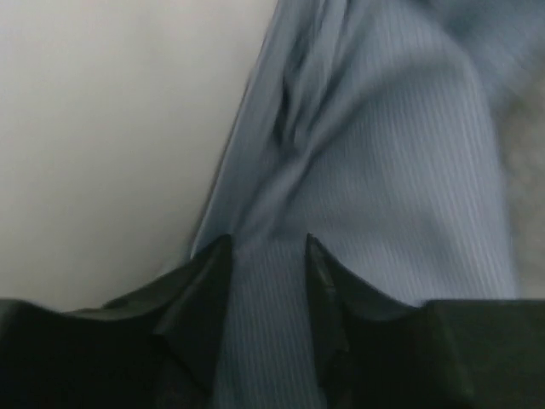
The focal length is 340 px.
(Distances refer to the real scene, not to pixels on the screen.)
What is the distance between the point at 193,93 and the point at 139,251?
0.062 metres

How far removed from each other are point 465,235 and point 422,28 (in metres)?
0.080

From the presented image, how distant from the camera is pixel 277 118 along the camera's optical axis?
134 millimetres

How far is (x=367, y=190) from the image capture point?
0.134 metres

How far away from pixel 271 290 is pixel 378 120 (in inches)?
3.12

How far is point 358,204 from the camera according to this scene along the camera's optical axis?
135mm

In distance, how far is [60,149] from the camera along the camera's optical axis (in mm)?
110

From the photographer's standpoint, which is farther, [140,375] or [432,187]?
[432,187]

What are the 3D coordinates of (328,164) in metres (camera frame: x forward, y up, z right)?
(0.142, 0.016, 0.021)

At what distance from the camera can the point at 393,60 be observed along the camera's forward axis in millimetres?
128

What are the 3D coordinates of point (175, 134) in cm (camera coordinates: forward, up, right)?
(12.2, 2.5, -3.8)

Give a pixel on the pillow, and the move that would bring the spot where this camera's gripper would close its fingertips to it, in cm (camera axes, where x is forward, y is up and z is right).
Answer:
(111, 128), offset (-3.5, 4.4, -5.2)

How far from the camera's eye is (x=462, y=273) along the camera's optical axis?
11.8 centimetres

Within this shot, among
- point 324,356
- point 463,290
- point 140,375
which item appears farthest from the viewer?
point 463,290

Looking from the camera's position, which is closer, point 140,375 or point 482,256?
point 140,375

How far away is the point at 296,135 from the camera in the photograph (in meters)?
0.136

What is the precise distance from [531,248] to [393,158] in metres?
0.064

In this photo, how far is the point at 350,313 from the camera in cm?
7.0
